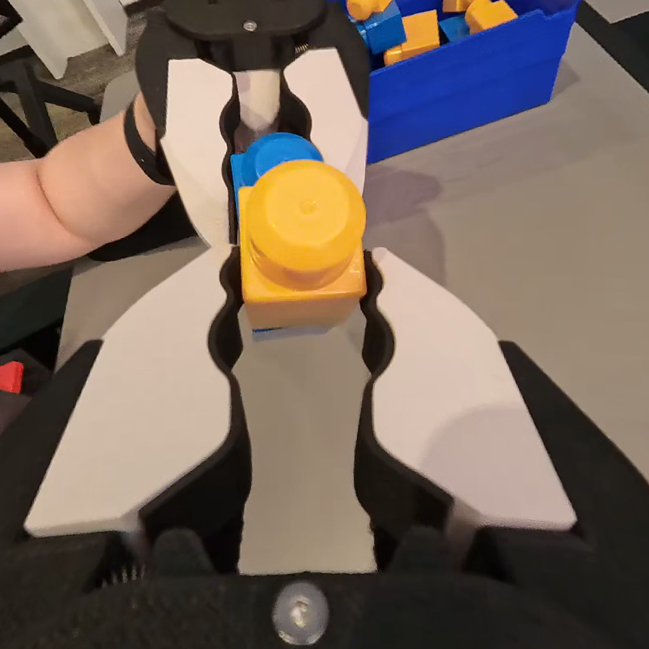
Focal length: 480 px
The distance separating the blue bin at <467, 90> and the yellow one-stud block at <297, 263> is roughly 37 cm.
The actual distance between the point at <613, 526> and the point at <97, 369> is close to 8 cm.
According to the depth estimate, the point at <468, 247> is 39 cm from the camera.
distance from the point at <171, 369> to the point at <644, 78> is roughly 51 cm
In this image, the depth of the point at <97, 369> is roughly 9 cm.
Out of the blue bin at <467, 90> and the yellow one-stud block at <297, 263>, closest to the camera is the yellow one-stud block.
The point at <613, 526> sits 7 cm from the camera.
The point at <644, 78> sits 42 cm from the camera.
